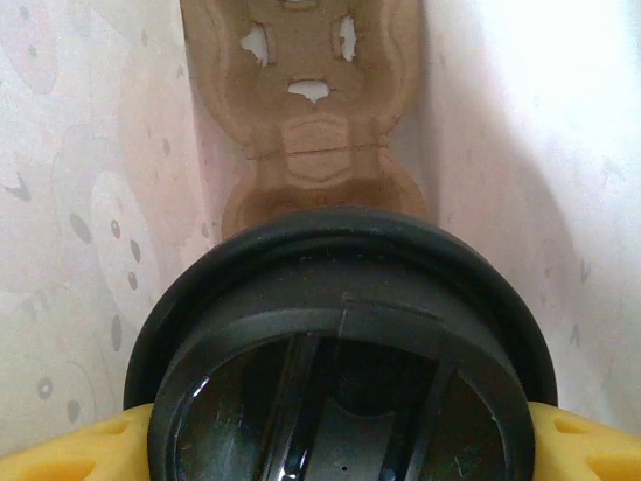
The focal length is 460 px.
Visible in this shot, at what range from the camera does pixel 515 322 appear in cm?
8.8

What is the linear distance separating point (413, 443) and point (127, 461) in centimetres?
4.7

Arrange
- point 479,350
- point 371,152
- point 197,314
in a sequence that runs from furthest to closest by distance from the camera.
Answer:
1. point 371,152
2. point 197,314
3. point 479,350

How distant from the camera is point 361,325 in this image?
68 mm

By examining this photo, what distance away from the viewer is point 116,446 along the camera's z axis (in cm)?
7.4

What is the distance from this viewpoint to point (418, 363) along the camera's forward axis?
0.072 m

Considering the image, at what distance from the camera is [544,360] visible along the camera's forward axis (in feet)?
0.293

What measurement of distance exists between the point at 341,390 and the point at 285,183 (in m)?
0.173

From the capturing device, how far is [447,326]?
0.224 ft

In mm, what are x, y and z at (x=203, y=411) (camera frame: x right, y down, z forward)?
(-19, 28, 75)

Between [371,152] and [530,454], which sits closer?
[530,454]

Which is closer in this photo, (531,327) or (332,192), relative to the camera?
(531,327)

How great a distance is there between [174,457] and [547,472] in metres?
0.062

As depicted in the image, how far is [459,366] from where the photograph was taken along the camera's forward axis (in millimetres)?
69

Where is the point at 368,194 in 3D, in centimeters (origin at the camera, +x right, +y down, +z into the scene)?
(2.5, -2.4, 23.9)

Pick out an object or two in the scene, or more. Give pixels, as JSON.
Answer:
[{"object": "brown cardboard carrier", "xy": [305, 90]}]

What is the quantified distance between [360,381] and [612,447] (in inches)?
1.62

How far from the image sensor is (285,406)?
0.075m
